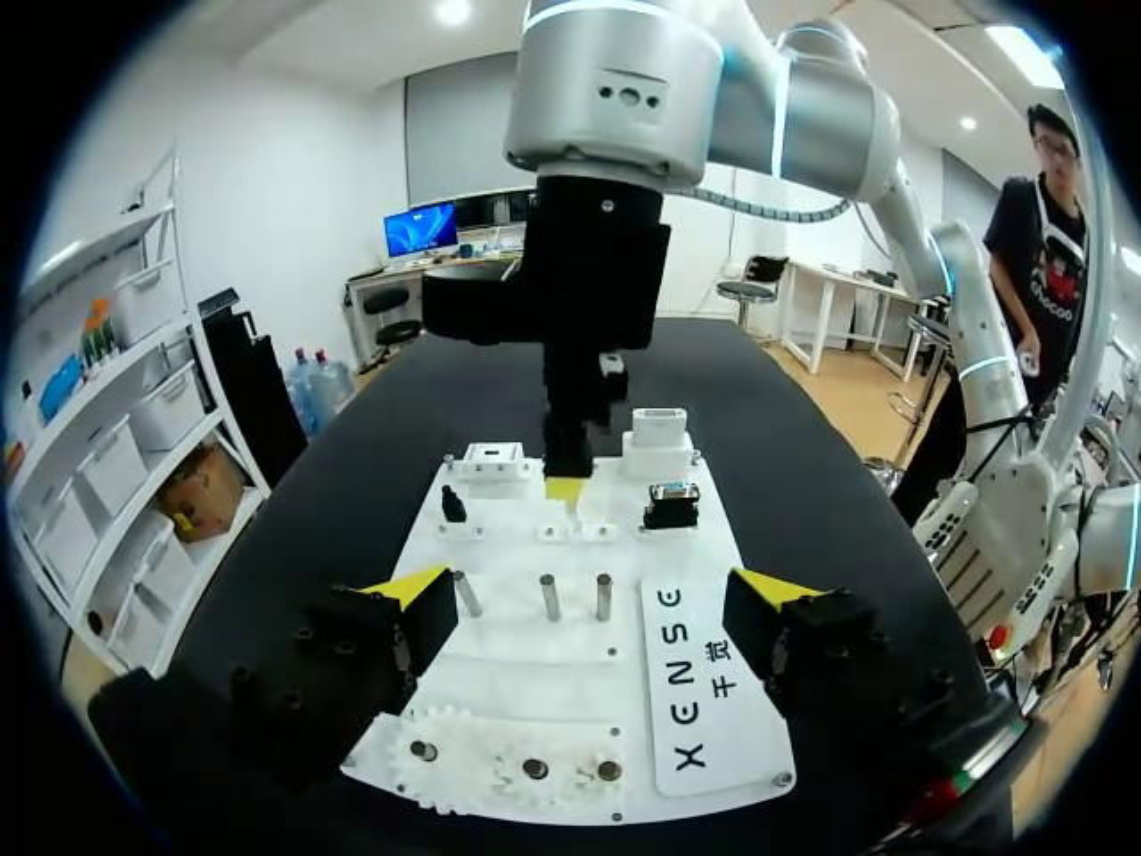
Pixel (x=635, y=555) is 0 cm above the tabletop.
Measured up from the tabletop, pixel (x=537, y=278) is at 19 cm.
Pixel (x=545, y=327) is 17 cm above the tabletop.
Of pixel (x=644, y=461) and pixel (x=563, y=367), pixel (x=563, y=367) is higher.
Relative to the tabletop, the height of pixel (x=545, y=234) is 21 cm.
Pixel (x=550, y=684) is 0 cm above the tabletop.
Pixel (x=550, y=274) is 19 cm above the tabletop.
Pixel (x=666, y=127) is 26 cm above the tabletop.
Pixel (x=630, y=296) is 18 cm above the tabletop.
